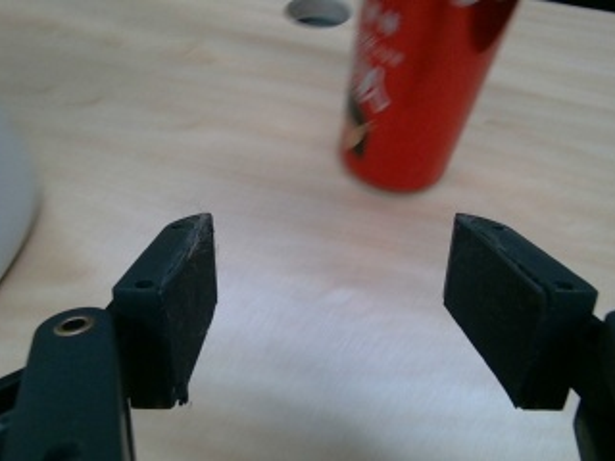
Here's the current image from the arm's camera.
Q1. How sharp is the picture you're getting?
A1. It's rather soft and grainy, with the background blurrier than the nearest parts.

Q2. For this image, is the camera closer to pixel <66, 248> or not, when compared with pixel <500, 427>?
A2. No

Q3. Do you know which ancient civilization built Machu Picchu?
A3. The Inca.

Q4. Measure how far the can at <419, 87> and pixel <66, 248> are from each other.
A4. The actual distance between the can at <419, 87> and pixel <66, 248> is close to 163 mm.

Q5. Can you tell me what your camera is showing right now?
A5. I see a red can with pale markings standing on a light wood-grain surface, with my two dark gripper jaws open in front of it.

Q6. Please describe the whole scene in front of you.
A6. My two dark gripper jaws reach in from the lower left and lower right, with an empty gap between them. Beyond them, a red can stands on a pale wood-grain surface, with a small round grey shape near the top edge. Part of a smooth, whitish rounded object shows at the left edge.

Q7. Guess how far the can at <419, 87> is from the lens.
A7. From where the picture was taken, the can at <419, 87> is about 167 mm away.

